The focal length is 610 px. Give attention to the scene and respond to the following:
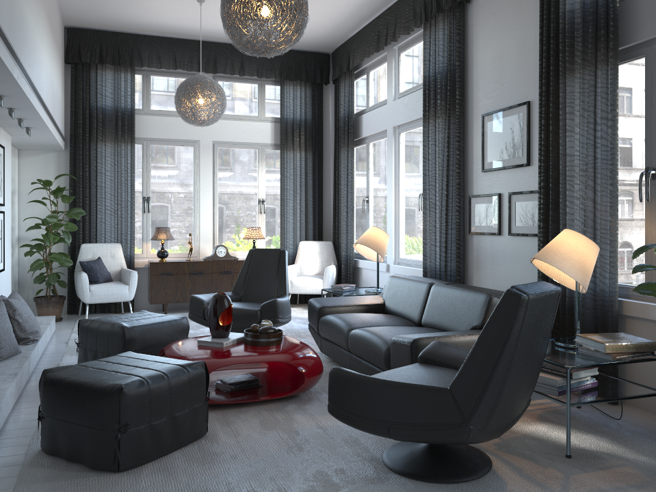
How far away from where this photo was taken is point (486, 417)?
2308 mm

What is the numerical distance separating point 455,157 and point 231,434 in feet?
10.2

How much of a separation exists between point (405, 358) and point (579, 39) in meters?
2.22

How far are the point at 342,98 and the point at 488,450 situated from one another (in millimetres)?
5560

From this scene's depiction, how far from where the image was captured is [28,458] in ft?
9.06

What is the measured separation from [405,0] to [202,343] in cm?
393

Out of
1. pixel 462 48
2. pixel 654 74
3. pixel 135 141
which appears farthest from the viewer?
pixel 135 141

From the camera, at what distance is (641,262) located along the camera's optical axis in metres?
3.48

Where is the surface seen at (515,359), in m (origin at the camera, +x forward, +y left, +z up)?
(2.28, -0.70, -0.42)

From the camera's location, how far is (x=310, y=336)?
5.64 m

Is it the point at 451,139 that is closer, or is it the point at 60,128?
the point at 451,139

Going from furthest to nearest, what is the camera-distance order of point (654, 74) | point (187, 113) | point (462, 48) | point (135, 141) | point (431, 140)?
point (135, 141), point (187, 113), point (431, 140), point (462, 48), point (654, 74)

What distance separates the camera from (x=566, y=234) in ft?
10.3

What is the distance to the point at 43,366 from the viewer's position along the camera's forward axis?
4521mm

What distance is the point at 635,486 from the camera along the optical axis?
95.9 inches

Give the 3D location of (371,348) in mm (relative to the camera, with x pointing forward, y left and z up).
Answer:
(3754, -266, -633)

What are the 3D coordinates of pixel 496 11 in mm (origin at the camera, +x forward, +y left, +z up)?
(4649, -1314, 1834)

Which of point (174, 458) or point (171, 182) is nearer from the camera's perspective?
point (174, 458)

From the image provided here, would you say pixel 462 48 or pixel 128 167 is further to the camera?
pixel 128 167

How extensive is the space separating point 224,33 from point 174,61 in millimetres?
692

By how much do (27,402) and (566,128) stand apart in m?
3.70

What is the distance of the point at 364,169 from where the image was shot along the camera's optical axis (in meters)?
7.35

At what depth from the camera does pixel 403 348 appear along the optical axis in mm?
3347
